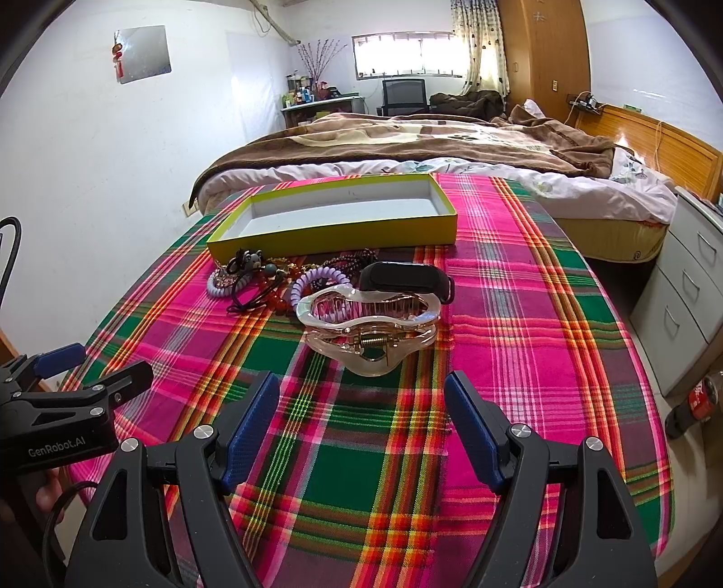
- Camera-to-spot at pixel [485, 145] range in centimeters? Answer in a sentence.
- The depth is 89.3 cm.
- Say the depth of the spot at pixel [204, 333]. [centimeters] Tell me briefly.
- Approximately 22.0 cm.
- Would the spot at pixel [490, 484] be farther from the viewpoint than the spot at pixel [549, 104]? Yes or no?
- no
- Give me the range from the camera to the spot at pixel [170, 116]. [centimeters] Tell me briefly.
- About 107.3 cm from the camera.
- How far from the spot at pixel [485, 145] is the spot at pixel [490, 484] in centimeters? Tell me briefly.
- About 117.0 cm.
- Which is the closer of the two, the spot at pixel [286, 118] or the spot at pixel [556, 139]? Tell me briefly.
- The spot at pixel [556, 139].
